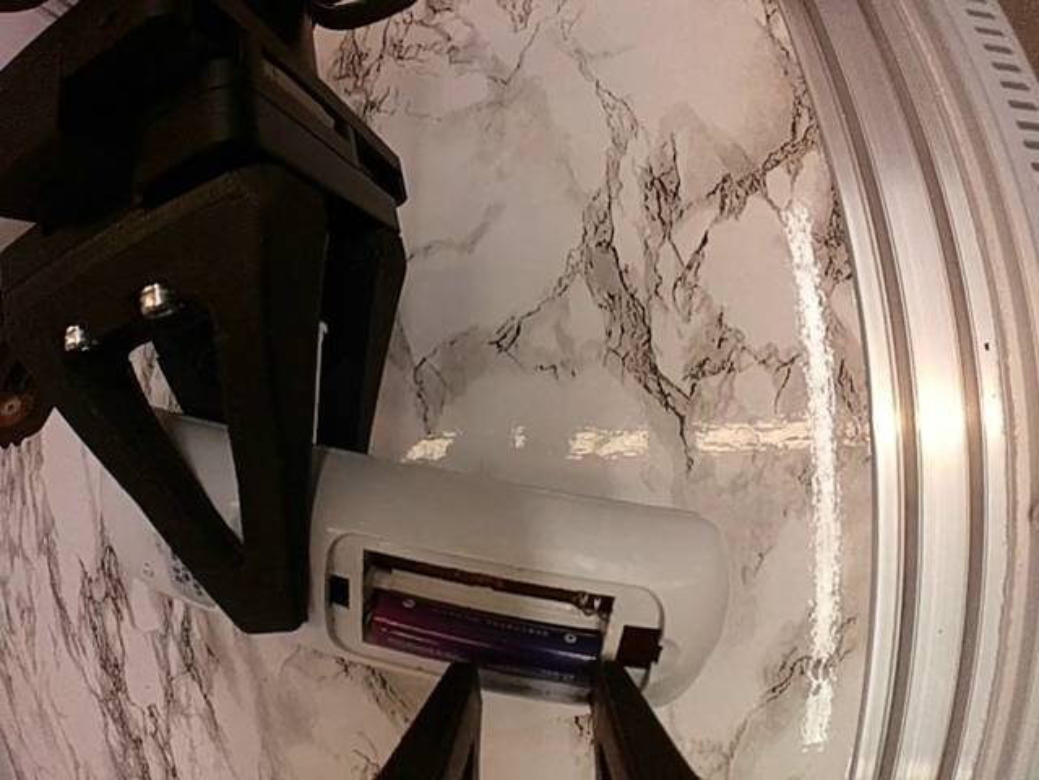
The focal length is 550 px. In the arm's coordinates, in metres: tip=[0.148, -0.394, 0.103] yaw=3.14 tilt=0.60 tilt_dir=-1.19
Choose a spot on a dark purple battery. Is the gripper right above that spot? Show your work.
Dark purple battery: at (419, 626)
Spot straight below the gripper: (535, 686)
Error right in the image ≈ -0.020 m
Error up in the image ≈ 0.012 m
Image right, in the arm's axes = (cos(yaw), sin(yaw)) = (cos(3.14), sin(3.14)) = (-1.000, 0.002)
Image up, in the arm's axes = (-sin(yaw), cos(yaw)) = (-0.002, -1.000)
Move = error right * image right + error up * image up = -0.020 * (-1.000, 0.002) + 0.012 * (-0.002, -1.000) = (0.020, -0.012) m
Goal = tip + move = (0.148, -0.394) + (0.020, -0.012) = (0.168, -0.406) m
Length of the move = sqrt(0.020^2 + (-0.012)^2) = 0.023 m
Lined up (within 0.02 m)? 0.023 >= 0.02, so no
